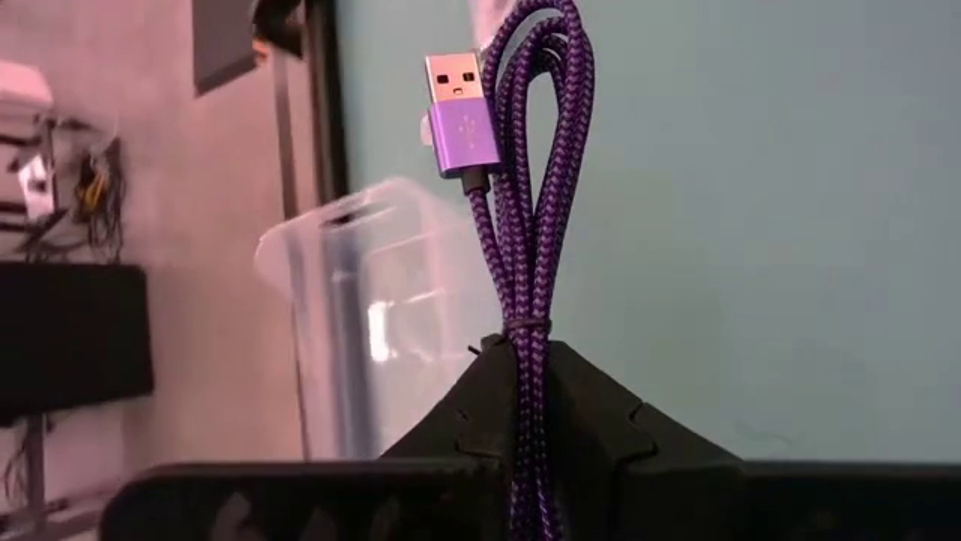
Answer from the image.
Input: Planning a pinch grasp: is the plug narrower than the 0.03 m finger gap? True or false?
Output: True
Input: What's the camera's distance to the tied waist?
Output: ~0.10 m
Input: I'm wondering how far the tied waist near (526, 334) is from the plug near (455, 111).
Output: ~0.05 m
